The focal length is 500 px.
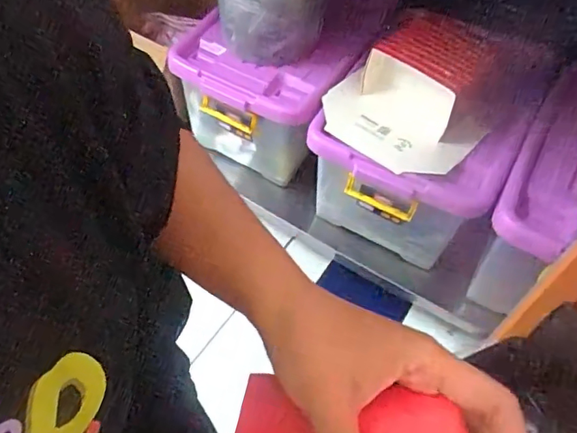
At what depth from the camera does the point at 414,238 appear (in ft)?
3.42

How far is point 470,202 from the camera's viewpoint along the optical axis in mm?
911

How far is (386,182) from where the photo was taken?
0.94 meters

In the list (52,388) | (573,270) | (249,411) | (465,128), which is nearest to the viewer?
(52,388)

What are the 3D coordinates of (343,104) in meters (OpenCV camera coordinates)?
(0.108, -0.224, 1.010)

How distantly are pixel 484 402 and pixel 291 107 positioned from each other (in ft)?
2.64

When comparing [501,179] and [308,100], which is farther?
[308,100]

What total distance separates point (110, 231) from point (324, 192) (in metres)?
0.80

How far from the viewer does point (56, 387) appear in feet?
0.66

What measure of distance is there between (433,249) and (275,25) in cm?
54.1

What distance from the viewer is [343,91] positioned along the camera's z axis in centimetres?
101.4

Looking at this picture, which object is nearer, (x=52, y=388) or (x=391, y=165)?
(x=52, y=388)

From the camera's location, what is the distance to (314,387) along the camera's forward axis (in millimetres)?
254

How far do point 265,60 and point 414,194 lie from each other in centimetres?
42.6

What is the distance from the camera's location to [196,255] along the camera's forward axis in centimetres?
32.1

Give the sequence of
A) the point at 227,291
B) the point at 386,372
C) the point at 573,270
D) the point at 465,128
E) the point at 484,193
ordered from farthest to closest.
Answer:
the point at 465,128
the point at 484,193
the point at 573,270
the point at 227,291
the point at 386,372

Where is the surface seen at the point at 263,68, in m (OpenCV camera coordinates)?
(-0.054, -0.316, 1.065)

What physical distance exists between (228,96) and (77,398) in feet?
2.86

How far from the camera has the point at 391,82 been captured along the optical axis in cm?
96.9

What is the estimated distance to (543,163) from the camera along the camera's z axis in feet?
3.16

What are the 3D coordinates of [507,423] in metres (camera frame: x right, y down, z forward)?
(0.095, 0.090, 0.236)

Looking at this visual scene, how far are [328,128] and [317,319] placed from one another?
760mm

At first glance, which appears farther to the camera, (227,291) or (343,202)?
(343,202)
